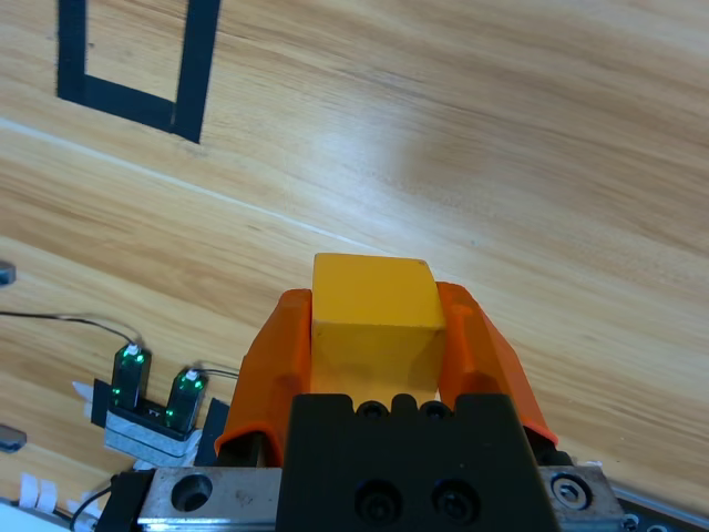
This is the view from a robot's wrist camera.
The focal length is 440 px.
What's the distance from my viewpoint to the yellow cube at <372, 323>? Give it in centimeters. 12.3 centimeters
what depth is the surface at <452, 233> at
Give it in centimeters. 27.4 centimeters
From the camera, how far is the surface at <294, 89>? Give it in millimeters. 256 millimeters
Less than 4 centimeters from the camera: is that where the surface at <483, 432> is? no
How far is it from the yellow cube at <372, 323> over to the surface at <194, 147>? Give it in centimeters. 21.4 centimeters
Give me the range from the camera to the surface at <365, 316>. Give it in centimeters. 12.4 centimeters
